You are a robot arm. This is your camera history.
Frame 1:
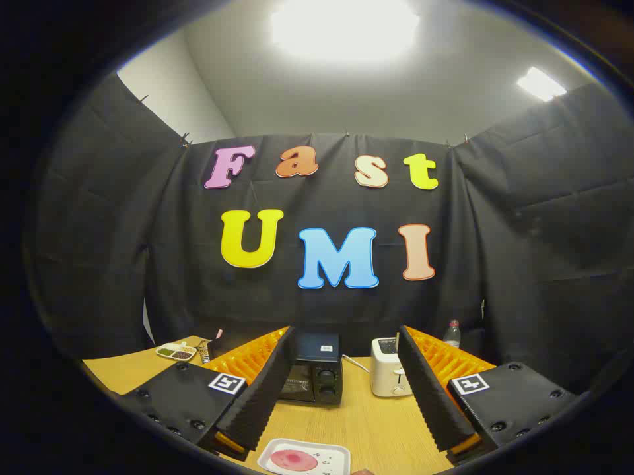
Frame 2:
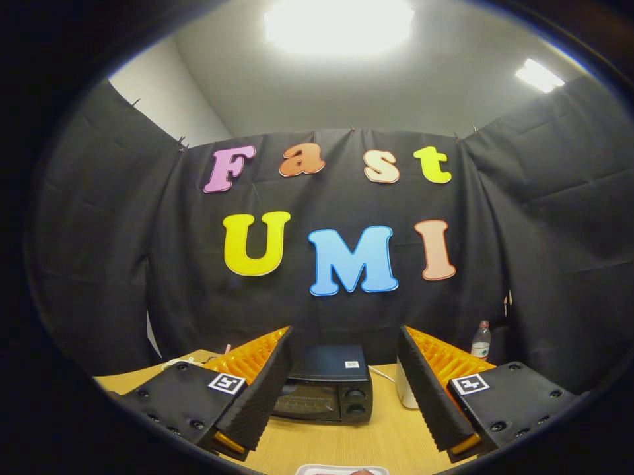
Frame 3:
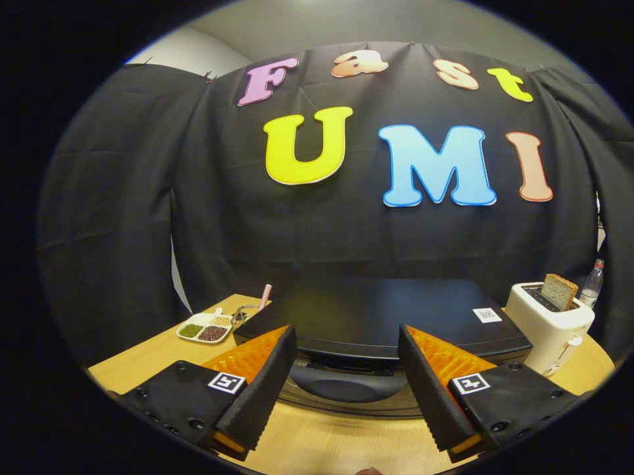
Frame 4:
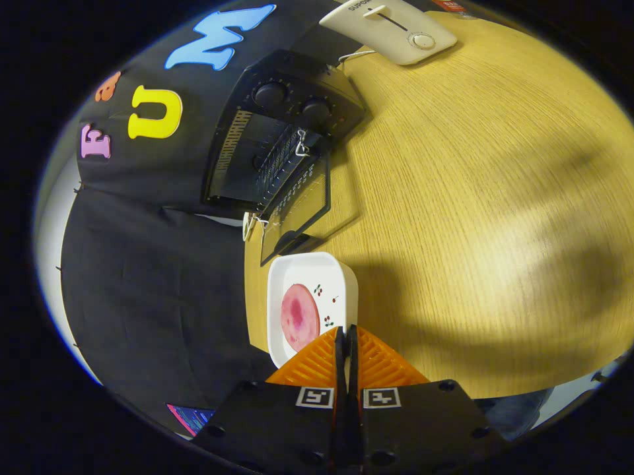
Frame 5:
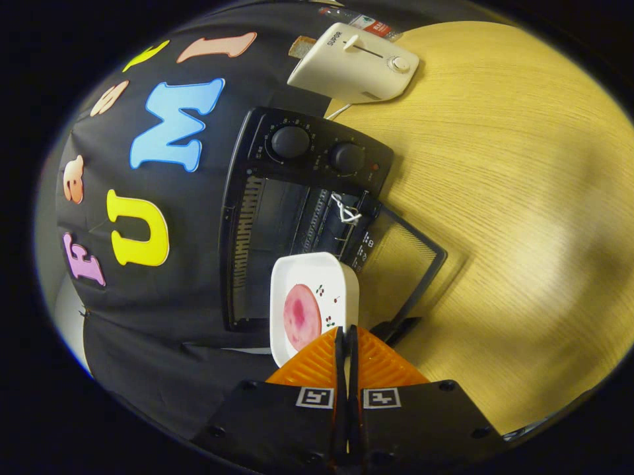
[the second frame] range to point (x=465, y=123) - 1.236 m
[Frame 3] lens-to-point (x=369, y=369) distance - 0.155 m
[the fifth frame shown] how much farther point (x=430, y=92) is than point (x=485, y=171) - 0.047 m
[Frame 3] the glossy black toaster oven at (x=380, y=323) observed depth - 0.213 m
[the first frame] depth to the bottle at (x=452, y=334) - 0.487 m
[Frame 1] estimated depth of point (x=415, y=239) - 0.886 m
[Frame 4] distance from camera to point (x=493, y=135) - 0.108 m
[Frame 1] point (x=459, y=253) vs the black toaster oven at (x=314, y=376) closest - the black toaster oven at (x=314, y=376)
